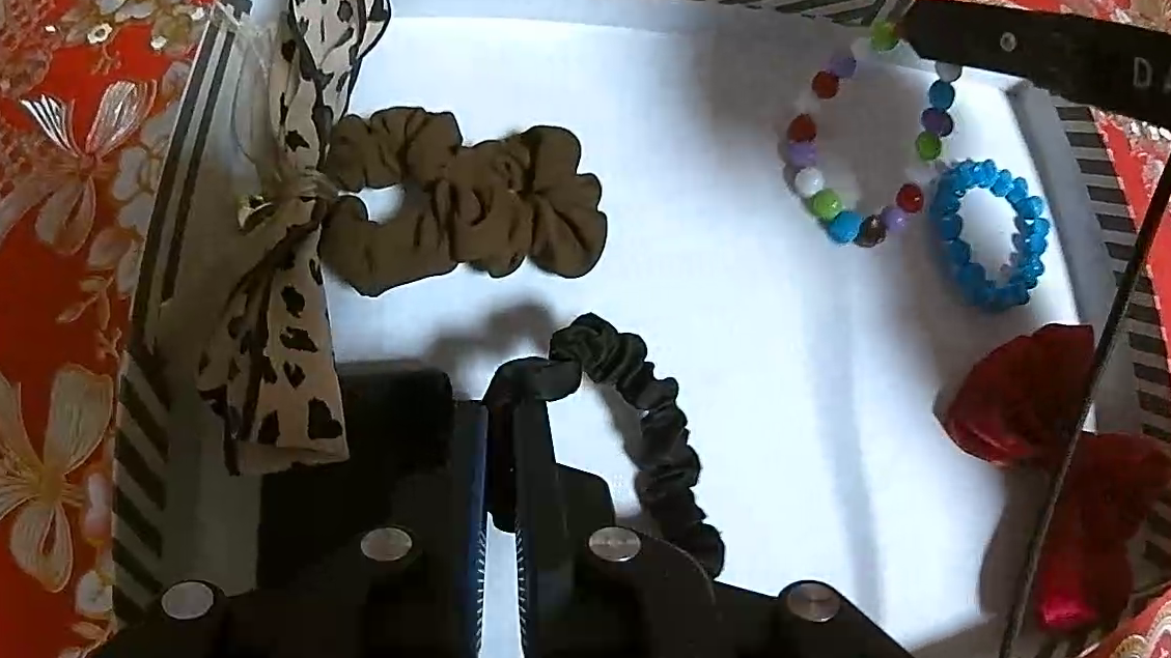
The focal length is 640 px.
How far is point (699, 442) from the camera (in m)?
0.158
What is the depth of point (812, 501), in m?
0.152
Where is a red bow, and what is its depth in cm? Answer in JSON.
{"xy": [1011, 412], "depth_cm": 15.1}
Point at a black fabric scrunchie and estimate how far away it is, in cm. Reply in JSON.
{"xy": [608, 356], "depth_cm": 14.9}
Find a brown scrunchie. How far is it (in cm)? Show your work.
Position in the image: (499, 202)
Edges: (452, 115), (466, 262)
Apparent size = sqrt((466 - 452)^2 + (262 - 115)^2) = 148 px
Actual size ≈ 4.0 cm
Distance from the camera = focal length * actual size / apparent size = 640 * 4.0 / 148 = 17.3 cm
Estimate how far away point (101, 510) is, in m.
0.142
